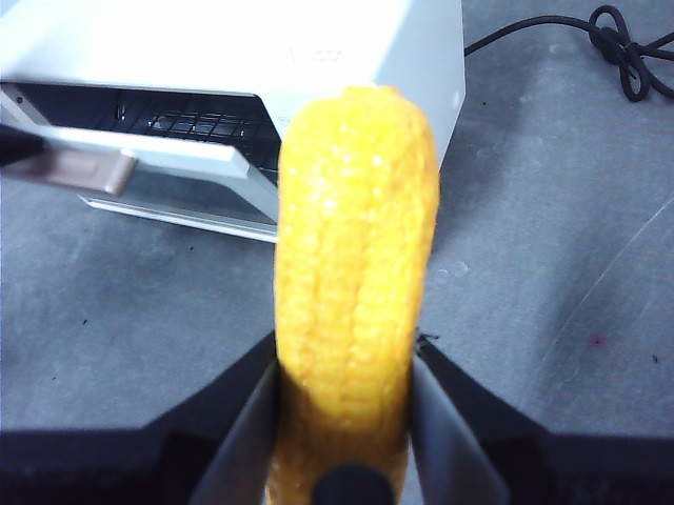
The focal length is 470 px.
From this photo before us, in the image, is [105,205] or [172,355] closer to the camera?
[172,355]

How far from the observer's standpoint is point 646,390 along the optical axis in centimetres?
32.0

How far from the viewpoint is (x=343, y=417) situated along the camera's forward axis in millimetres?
105

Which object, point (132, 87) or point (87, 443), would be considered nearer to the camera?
point (87, 443)

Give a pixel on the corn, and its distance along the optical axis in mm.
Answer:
(353, 284), 97 mm

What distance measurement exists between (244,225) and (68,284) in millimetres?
222

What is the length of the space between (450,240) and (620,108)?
0.216 meters

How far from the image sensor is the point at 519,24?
466mm

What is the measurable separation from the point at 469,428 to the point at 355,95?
69 millimetres

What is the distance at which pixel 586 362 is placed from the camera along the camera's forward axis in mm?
339

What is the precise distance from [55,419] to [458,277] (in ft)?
1.217

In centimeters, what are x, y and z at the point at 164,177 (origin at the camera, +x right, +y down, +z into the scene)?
(-15.5, -6.3, 40.8)

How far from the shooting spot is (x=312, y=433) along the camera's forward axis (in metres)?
0.107

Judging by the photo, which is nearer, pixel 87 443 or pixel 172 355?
pixel 87 443

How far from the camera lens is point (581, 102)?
1.555 ft

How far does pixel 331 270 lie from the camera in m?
0.096

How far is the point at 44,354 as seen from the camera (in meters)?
0.458

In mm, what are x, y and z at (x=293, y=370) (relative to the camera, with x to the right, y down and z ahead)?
(-12, 27, 106)
